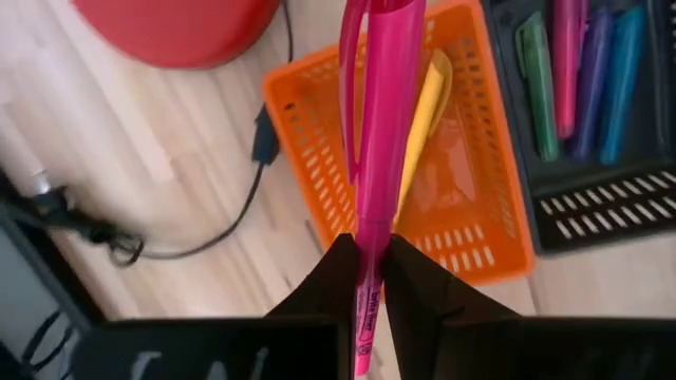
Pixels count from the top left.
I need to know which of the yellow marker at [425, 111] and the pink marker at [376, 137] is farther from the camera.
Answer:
the yellow marker
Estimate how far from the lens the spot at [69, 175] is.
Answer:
29.1 cm
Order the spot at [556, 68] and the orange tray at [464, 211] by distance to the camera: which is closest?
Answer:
the spot at [556, 68]
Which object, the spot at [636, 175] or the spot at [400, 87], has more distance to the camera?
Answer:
the spot at [636, 175]
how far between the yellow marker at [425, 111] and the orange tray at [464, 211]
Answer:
7.9 cm
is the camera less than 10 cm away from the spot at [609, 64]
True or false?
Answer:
false
